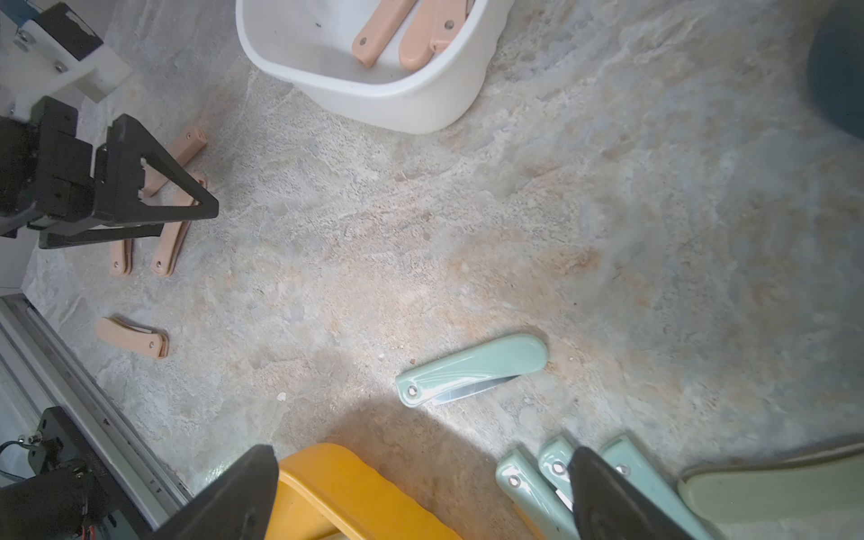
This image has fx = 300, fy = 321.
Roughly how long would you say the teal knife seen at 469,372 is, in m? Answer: around 0.100 m
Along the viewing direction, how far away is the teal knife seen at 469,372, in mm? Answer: around 193 mm
